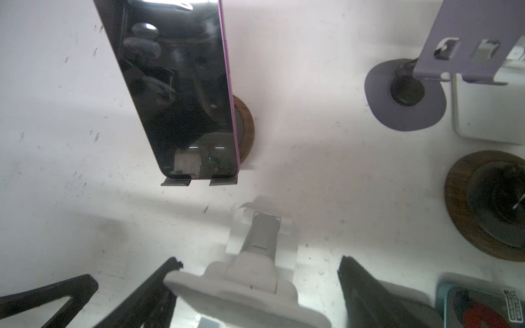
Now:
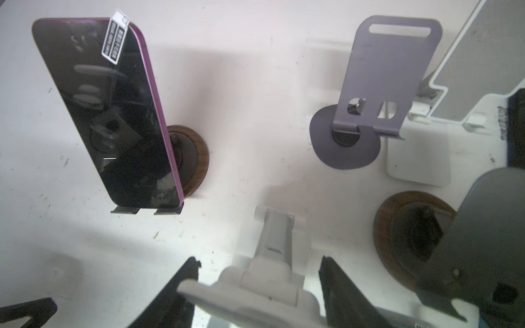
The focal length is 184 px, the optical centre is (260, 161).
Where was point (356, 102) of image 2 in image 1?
[442, 45]
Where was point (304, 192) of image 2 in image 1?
[364, 158]
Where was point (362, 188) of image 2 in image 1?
[429, 151]
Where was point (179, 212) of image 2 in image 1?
[235, 182]
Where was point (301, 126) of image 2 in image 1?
[355, 86]
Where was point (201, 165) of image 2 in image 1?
[248, 133]
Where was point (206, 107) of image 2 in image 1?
[245, 70]
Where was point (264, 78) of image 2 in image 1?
[307, 35]
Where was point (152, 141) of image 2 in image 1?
[215, 96]
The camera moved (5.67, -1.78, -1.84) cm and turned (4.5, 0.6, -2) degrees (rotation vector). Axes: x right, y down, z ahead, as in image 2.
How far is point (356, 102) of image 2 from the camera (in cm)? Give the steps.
Same point in image 1: (442, 45)
Lens distortion: small, but non-square pixels can throw off triangulation
Depth ≈ 17.1 cm
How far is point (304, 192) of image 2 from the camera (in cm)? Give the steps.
Same point in image 1: (364, 158)
Lens distortion: small
Corrected for the turn = (364, 158) rotated by (-4.5, -0.6, 2) degrees = (362, 176)
Disparity in x = 362 - 304 = 58 px
Pixels from centre = 362 - 260 = 102 px
Depth = (focal length · move right - pixels from centre · move ahead) / disparity = (184 · 5.67 - 102 · (-1.84)) / 58 = (1043.28 - (-187.68)) / 58 = 1230.96 / 58 = 21.2 cm
